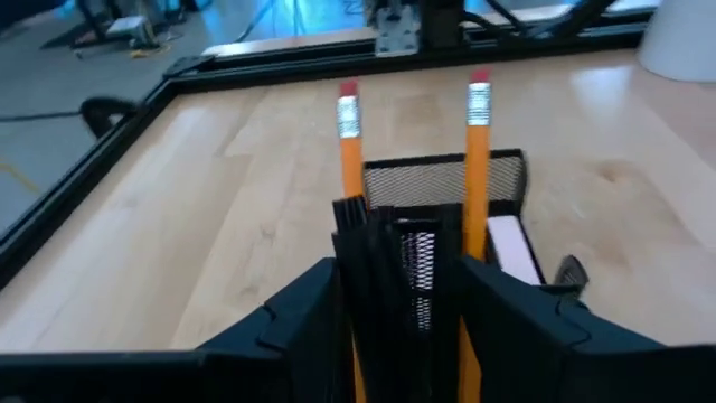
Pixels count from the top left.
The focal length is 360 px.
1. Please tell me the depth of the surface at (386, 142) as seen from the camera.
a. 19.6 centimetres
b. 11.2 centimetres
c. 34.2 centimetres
c
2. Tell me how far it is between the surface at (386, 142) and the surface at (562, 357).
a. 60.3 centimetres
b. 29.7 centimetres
b
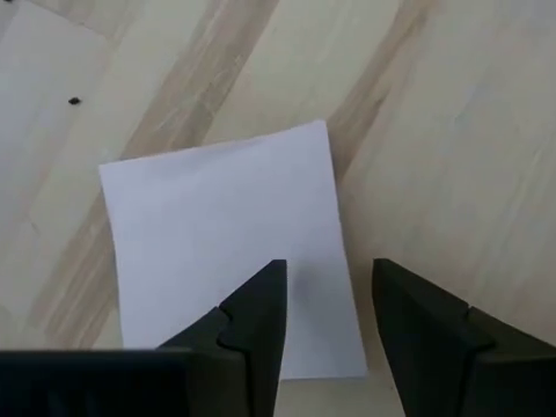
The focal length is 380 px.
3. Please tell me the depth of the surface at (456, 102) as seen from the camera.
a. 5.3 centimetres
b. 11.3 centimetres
b
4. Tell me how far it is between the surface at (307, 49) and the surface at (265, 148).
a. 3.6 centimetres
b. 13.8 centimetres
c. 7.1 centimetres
a
